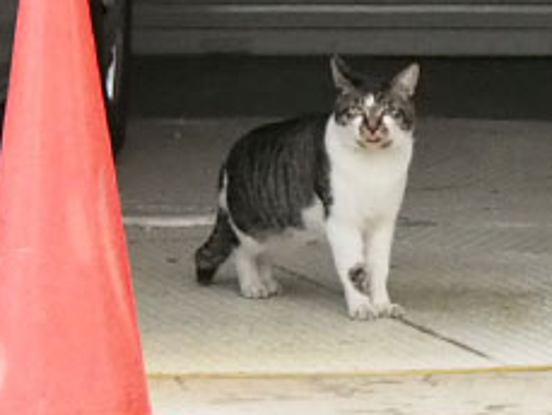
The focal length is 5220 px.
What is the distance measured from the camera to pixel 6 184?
31.7 ft

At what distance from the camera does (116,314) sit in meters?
9.55

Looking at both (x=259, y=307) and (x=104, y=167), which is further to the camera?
(x=259, y=307)

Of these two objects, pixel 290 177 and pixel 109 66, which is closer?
pixel 290 177

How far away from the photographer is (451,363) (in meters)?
11.6

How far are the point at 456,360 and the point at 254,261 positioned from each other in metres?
1.62

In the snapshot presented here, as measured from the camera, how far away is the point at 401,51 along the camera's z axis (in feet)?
74.4

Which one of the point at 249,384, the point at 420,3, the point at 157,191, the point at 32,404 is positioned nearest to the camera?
the point at 32,404

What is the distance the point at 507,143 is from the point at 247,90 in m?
3.29

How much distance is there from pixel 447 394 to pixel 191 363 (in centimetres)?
82

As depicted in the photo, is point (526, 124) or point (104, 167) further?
point (526, 124)

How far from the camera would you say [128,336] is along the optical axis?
9572mm

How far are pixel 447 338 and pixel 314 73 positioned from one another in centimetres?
958

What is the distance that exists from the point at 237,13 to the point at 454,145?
5.32 meters

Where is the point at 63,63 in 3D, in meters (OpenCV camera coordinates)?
(-0.39, -0.27, 9.70)

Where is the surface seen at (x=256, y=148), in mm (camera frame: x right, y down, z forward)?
(-50, -152, 13465)

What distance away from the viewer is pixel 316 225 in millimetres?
12996

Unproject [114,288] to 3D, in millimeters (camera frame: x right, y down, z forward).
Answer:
(-296, 148, 9566)

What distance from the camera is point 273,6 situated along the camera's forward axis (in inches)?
896

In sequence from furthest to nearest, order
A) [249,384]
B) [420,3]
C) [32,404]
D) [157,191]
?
1. [420,3]
2. [157,191]
3. [249,384]
4. [32,404]

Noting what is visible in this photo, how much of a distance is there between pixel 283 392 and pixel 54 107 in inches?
62.8

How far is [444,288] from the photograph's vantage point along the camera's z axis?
13.3 m

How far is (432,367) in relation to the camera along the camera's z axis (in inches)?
454
